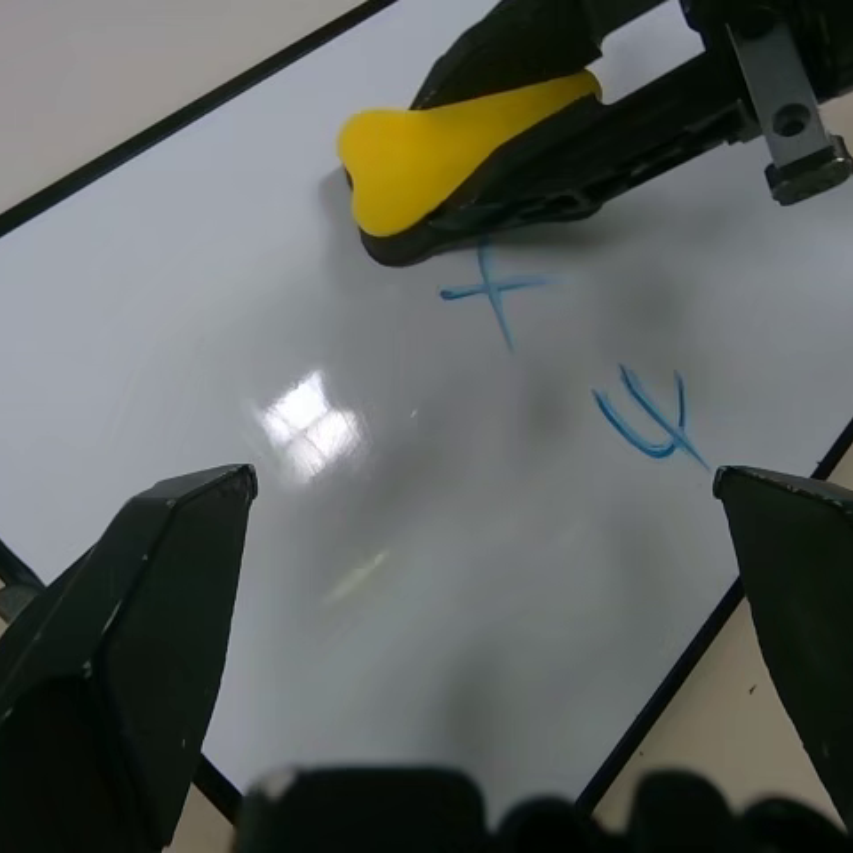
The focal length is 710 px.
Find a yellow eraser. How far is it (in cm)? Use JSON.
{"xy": [406, 159], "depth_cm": 17.0}
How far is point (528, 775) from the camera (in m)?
0.160
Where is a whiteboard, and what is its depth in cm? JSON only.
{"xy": [489, 551], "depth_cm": 17.2}
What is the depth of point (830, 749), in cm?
7.7
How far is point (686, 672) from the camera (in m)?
0.176
